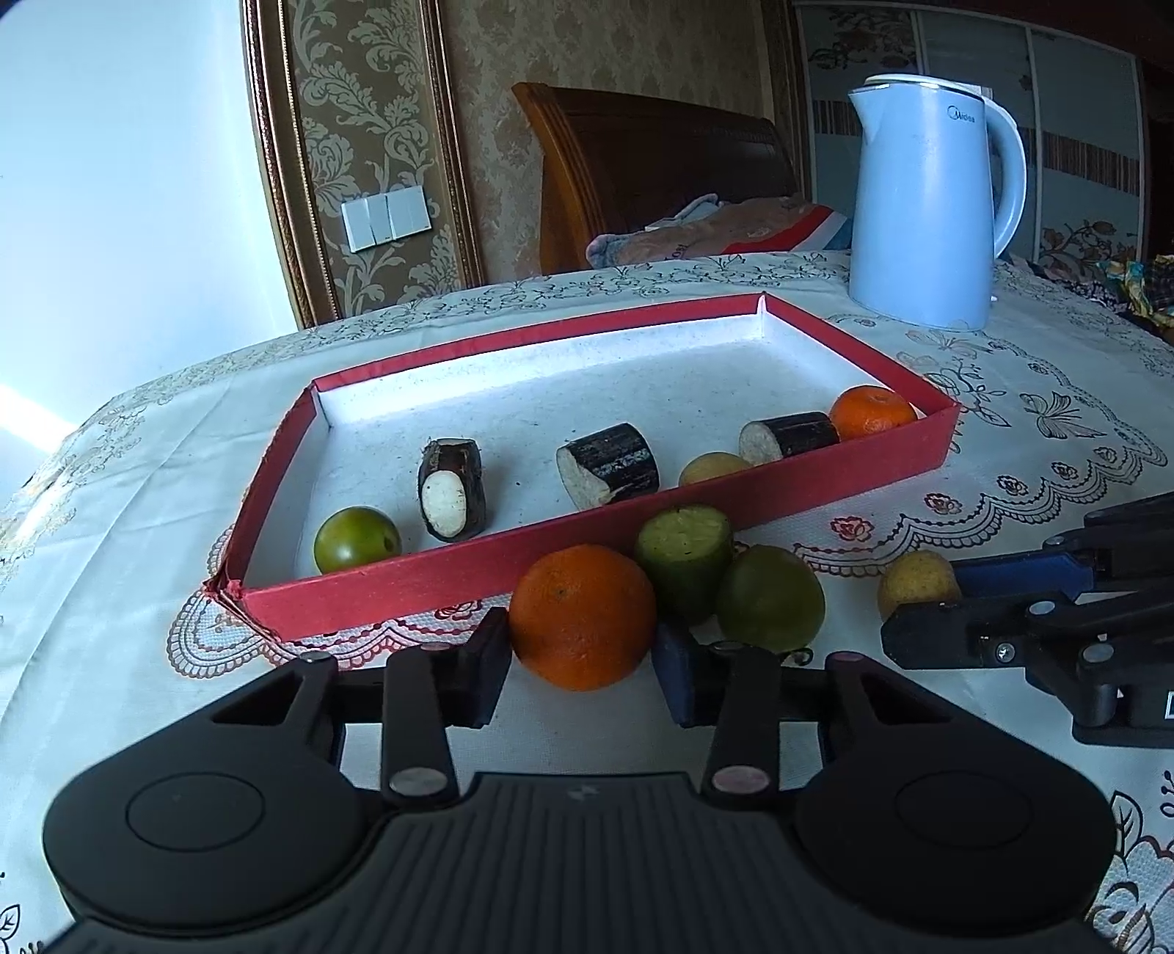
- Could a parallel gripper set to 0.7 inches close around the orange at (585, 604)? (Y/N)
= N
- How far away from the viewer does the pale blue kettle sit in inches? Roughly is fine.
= 14
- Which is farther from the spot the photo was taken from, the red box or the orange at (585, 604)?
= red box
